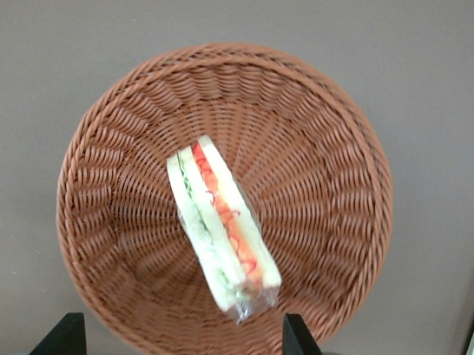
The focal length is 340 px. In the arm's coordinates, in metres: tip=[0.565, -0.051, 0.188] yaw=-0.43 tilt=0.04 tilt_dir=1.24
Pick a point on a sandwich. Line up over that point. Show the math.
Sandwich: at (221, 229)
Spot straight below the gripper: (199, 238)
Offset right in the picture: about 0.020 m
Offset up in the picture: about 0.028 m
Picture right, in the arm's axes = (cos(yaw), sin(yaw)) = (cos(-0.43), sin(-0.43)) = (0.909, -0.417)
Picture up, in the arm's axes = (-sin(yaw), cos(yaw)) = (0.417, 0.909)
Move = offset right * picture right + offset up * picture up = 0.020 * (0.909, -0.417) + 0.028 * (0.417, 0.909) = (0.030, 0.017) m
Goal = tip + move = (0.565, -0.051) + (0.030, 0.017) = (0.595, -0.034) m
Length of the move = sqrt(0.030^2 + 0.017^2) = 0.034 m
Already lined up (within 0.02 m)? 0.034 >= 0.02, so no
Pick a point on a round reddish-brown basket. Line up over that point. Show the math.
Round reddish-brown basket: at (105, 172)
Spot straight below the gripper: (199, 238)
Offset right in the picture: about -0.086 m
Offset up in the picture: about 0.070 m
Picture right, in the arm's axes = (cos(yaw), sin(yaw)) = (cos(-0.43), sin(-0.43)) = (0.909, -0.417)
Picture up, in the arm's axes = (-sin(yaw), cos(yaw)) = (0.417, 0.909)
Move = offset right * picture right + offset up * picture up = -0.086 * (0.909, -0.417) + 0.070 * (0.417, 0.909) = (-0.049, 0.099) m
Goal = tip + move = (0.565, -0.051) + (-0.049, 0.099) = (0.516, 0.048) m
Length of the move = sqrt((-0.049)^2 + 0.099^2) = 0.110 m
Already lined up (within 0.02 m)? 0.110 >= 0.02, so no
